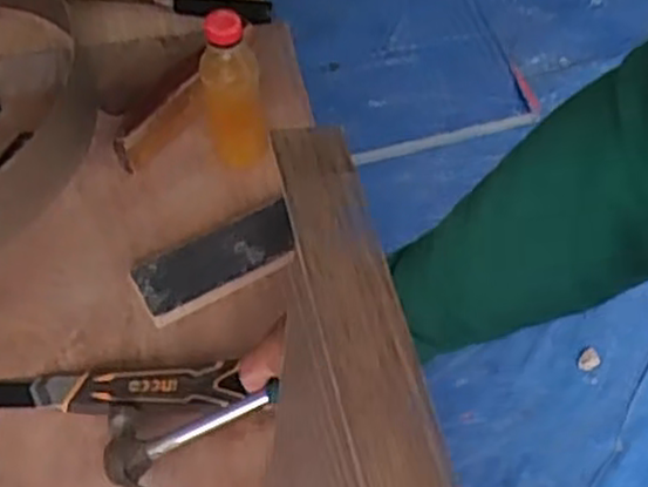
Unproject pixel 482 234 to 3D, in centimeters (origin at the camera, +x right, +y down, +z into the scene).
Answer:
(8.6, -0.5, 45.8)

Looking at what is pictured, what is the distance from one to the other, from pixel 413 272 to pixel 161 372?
0.287 meters

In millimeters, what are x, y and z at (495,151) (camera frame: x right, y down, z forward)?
(331, -177, 1635)

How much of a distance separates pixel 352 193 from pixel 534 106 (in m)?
1.426

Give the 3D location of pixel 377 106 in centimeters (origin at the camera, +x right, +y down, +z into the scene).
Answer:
(10.8, -26.8, 168.2)

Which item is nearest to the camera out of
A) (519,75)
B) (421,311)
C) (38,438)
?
(421,311)

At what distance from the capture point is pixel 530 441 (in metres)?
1.317

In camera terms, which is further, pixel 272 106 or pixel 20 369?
pixel 272 106

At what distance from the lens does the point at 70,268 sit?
2.619ft

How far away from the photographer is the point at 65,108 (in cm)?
93.6

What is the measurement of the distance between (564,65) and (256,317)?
1.149 m

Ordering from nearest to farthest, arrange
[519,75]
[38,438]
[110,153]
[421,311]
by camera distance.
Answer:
[421,311]
[38,438]
[110,153]
[519,75]

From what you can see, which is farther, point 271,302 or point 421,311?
point 271,302

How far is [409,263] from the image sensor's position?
1.760ft

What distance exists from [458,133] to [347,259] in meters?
1.375

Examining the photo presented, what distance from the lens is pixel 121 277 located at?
80.3 cm

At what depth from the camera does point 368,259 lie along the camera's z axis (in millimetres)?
304

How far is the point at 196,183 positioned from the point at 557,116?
1.613 ft

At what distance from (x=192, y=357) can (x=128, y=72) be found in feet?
1.216

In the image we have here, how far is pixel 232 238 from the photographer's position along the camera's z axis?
31.08 inches

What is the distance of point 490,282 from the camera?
1.566 feet

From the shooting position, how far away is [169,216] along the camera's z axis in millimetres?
840
